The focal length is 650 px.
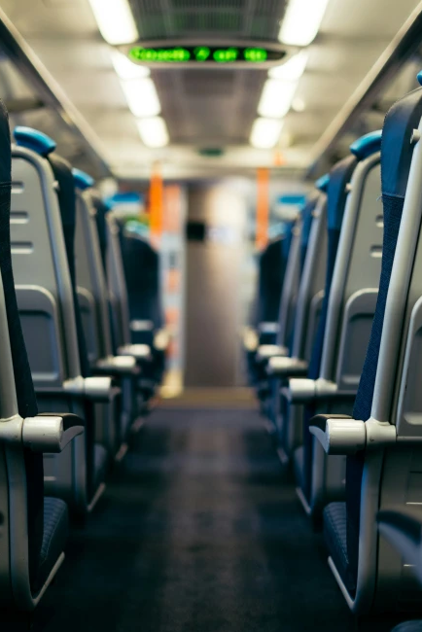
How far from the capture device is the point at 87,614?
205cm

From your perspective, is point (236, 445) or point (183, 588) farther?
point (236, 445)

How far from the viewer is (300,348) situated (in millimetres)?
3255

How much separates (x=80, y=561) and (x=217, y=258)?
7.23 metres

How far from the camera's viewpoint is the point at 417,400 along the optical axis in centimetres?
154

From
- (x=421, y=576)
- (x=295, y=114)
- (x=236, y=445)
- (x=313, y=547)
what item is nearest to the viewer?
(x=421, y=576)

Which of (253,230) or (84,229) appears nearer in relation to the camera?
(84,229)

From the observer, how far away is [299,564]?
2.52 meters

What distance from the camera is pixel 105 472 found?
3242 mm

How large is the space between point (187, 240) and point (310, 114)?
2.56 meters

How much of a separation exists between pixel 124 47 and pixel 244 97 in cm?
190

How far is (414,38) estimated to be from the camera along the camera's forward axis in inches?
180

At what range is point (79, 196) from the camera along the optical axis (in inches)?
110

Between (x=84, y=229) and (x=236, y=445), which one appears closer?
(x=84, y=229)

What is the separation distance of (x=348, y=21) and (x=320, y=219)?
329cm

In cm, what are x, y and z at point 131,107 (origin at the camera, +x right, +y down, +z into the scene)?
(-94, -248, 763)

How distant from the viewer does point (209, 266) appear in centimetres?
947

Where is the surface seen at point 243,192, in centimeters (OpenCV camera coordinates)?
(49, -187, 972)

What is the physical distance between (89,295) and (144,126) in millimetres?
5972

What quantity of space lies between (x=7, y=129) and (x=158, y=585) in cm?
164

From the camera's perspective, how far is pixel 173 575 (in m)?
2.41

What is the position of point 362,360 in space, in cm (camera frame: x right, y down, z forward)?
(56, 16, 239)

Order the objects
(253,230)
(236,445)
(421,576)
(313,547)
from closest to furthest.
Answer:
(421,576) < (313,547) < (236,445) < (253,230)
